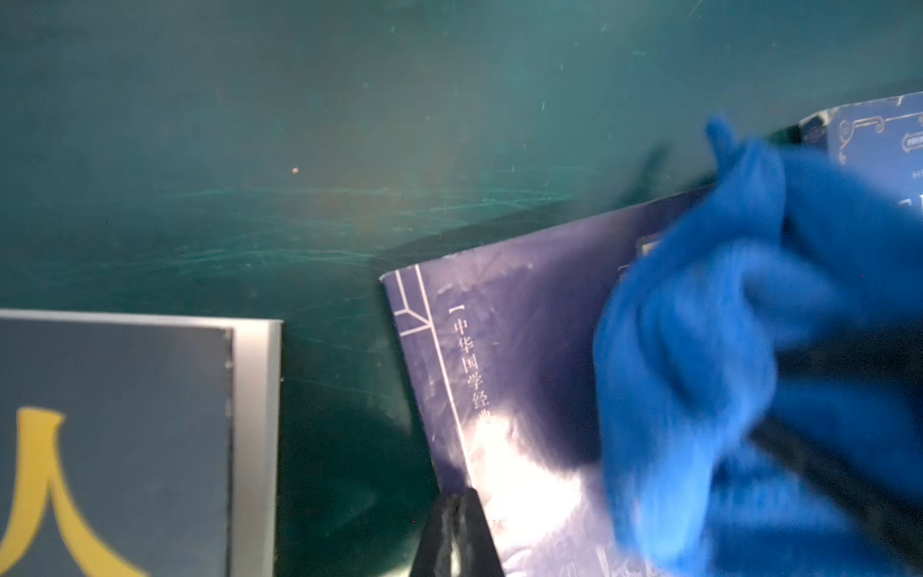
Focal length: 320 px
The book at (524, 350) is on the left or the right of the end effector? right
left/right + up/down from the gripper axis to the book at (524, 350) right by 20mm, up by 31mm
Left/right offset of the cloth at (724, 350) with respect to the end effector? right by 63mm
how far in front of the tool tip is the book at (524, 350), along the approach roughly 18mm
